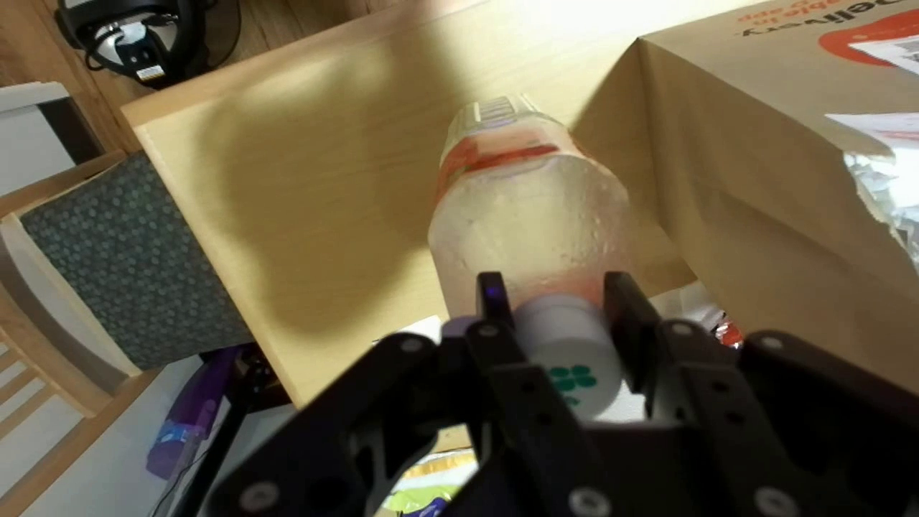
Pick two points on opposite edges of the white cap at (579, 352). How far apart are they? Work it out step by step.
True span ≈ 3.7 cm
Opposite edges: (535, 298), (615, 396)
Apparent span = √((615 − 535)² + (396 − 298)²) = 127 px
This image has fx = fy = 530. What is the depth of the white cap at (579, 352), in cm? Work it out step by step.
Depth = focal length × true span / apparent span = 530 × 3.7 / 127 = 15.4 cm
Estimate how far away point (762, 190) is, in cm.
33.1
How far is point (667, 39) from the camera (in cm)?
46.9
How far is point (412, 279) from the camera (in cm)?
65.2
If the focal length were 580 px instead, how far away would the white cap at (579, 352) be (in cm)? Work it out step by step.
Depth = focal length × true span / apparent span = 580 × 3.7 / 127 = 16.9 cm
